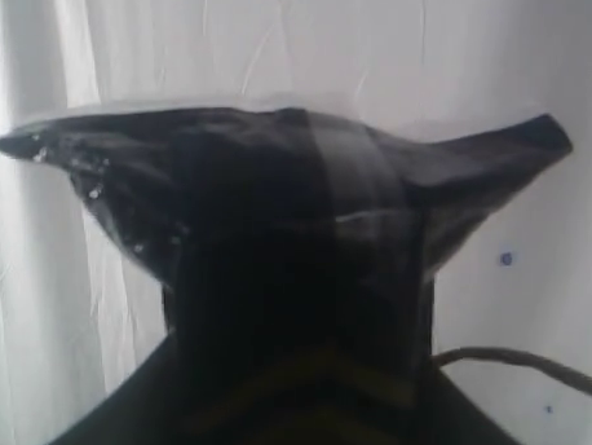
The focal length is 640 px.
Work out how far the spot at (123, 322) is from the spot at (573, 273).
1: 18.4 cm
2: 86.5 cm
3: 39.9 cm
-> 3
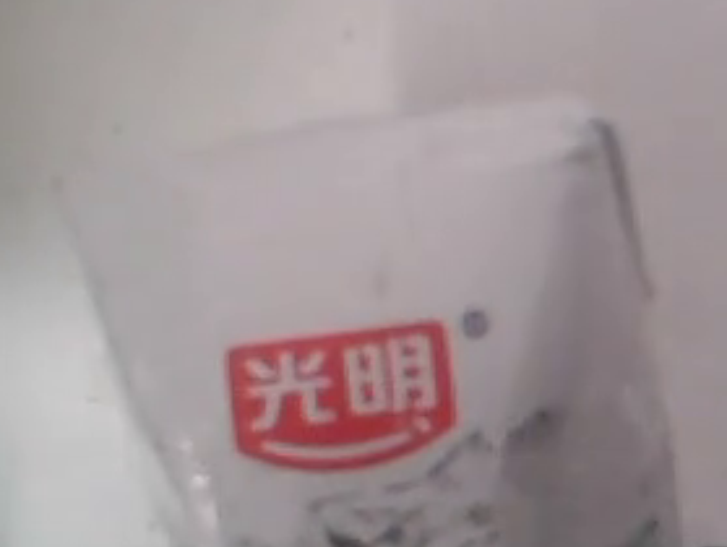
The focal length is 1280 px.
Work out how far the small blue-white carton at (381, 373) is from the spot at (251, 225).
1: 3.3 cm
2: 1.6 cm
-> 2
